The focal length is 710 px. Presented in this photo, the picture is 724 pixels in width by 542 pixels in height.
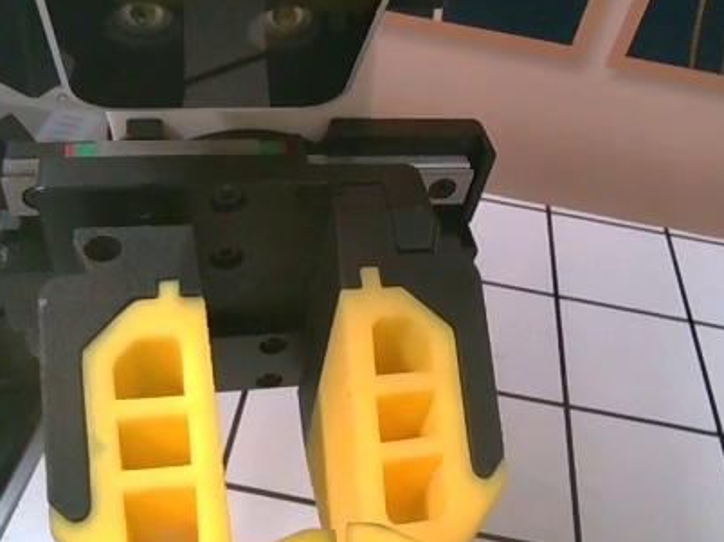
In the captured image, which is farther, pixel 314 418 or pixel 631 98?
pixel 631 98

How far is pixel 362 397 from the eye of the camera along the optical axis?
11.6 cm

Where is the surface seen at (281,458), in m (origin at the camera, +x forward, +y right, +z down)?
(0.397, -0.046, 0.106)

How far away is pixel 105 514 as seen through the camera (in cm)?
10.0

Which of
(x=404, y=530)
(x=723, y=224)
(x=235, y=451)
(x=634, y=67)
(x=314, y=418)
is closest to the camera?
(x=404, y=530)

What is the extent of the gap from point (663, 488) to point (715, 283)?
0.21 metres

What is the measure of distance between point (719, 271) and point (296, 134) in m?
0.53

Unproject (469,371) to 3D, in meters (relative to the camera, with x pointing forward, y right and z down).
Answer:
(0.122, 0.018, 0.017)

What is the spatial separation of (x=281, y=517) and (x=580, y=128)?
0.42 meters

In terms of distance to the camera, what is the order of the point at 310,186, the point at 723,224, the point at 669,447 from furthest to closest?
the point at 723,224, the point at 669,447, the point at 310,186

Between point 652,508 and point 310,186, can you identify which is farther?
point 652,508

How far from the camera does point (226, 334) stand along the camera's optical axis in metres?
0.16

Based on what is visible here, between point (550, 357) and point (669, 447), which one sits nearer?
point (669, 447)

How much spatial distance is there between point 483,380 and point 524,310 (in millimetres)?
403

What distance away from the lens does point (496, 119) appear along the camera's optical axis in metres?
0.62

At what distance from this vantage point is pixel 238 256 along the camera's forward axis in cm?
14.0

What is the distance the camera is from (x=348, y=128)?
0.482ft

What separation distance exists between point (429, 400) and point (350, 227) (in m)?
0.03

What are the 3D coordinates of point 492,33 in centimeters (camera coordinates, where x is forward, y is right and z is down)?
(57.6, 10.2, -18.7)

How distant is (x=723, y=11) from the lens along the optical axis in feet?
1.79

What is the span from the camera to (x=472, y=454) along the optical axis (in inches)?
4.58

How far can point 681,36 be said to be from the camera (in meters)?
0.56
